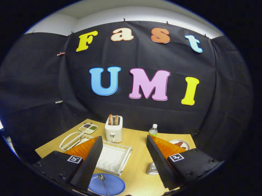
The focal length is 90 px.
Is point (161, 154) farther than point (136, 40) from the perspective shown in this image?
No

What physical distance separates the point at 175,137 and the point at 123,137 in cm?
45.9

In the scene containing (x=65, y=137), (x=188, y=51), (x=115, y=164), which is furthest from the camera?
(x=188, y=51)

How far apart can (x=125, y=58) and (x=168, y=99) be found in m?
0.567

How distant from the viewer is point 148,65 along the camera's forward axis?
0.715m

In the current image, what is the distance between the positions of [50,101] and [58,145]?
61.4 centimetres

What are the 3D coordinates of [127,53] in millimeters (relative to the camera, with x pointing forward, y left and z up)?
(713, 29, 469)

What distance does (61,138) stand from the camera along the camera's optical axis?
48.5 centimetres

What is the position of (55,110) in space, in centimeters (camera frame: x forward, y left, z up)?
(76.3, 88.1, -15.3)

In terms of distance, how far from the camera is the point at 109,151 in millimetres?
483

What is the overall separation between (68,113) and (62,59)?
0.817 meters

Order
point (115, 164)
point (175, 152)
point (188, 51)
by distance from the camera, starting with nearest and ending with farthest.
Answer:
point (175, 152), point (115, 164), point (188, 51)

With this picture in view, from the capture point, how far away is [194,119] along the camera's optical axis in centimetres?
75.7

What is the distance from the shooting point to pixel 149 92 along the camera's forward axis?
77.0 centimetres

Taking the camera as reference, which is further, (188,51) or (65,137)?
(188,51)

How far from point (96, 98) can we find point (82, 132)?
412 millimetres

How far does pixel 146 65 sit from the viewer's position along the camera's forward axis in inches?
28.21

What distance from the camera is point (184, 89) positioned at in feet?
2.336

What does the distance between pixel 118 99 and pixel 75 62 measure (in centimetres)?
70.9

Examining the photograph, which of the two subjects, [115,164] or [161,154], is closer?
[161,154]

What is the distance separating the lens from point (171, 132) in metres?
0.825

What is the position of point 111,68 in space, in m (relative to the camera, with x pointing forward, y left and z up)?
(0.767, 0.170, 0.313)

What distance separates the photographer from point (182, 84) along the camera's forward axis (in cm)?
70.6
